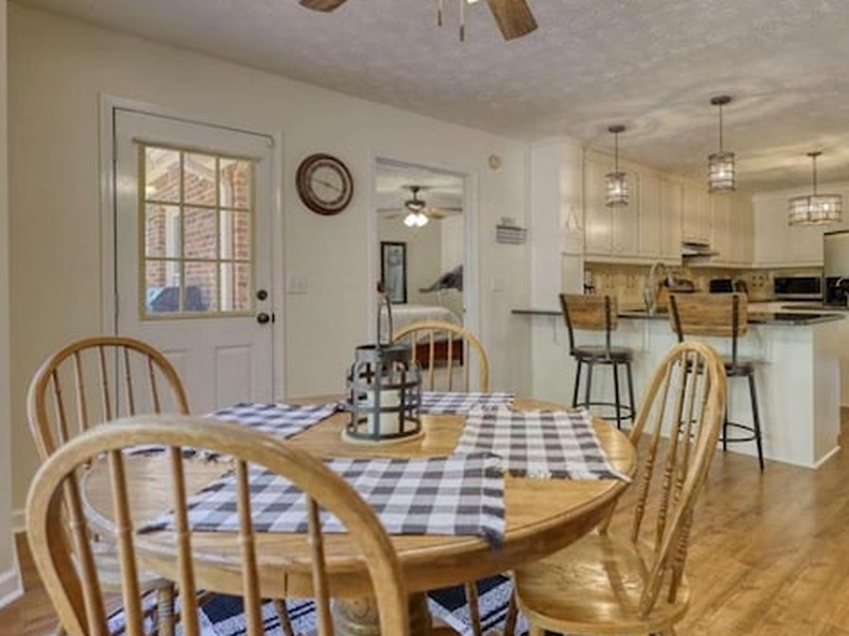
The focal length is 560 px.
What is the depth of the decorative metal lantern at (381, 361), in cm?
130.4
